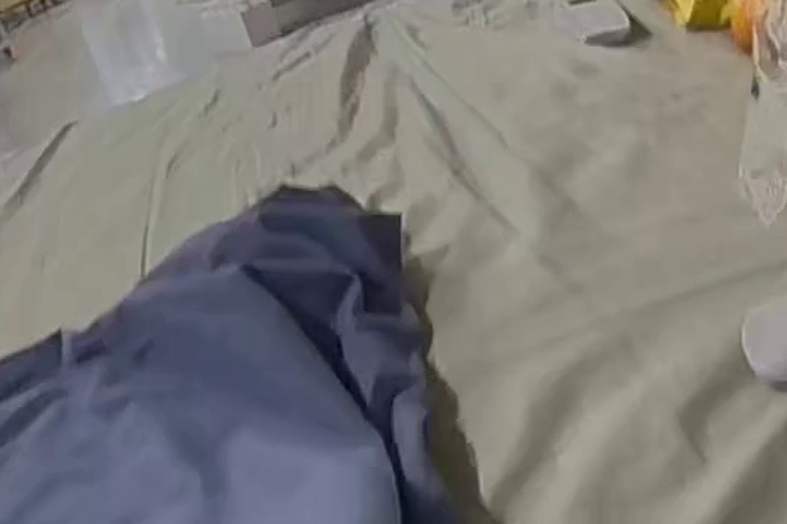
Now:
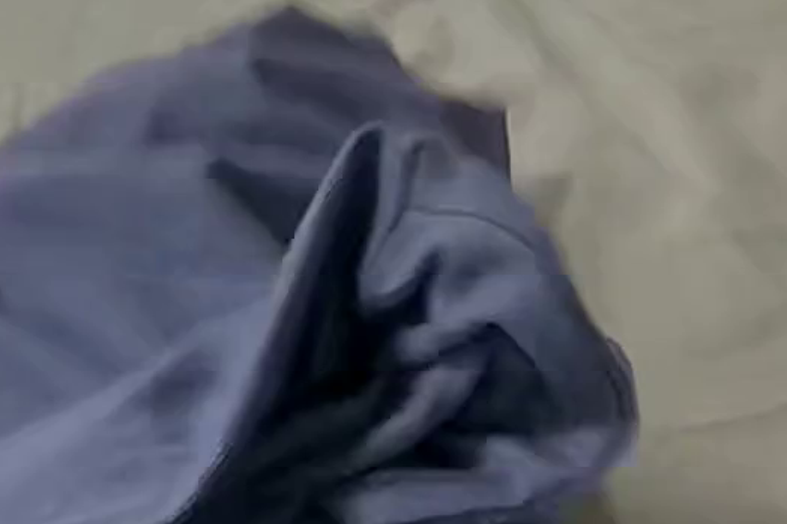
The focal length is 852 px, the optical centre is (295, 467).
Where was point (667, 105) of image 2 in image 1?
[524, 185]
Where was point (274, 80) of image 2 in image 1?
[272, 225]
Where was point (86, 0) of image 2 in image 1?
[171, 180]
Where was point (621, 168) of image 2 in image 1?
[485, 233]
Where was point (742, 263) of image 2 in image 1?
[544, 270]
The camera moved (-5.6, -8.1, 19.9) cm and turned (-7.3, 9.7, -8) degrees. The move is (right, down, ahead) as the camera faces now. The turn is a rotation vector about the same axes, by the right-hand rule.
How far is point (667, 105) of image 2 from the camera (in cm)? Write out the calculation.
In image 1: (524, 185)
Lens distortion: too large to triangulate
Depth by eye ≈ 28.3 cm
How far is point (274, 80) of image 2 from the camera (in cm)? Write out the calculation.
In image 1: (272, 225)
Lens distortion: too large to triangulate
Depth by eye ≈ 20.6 cm
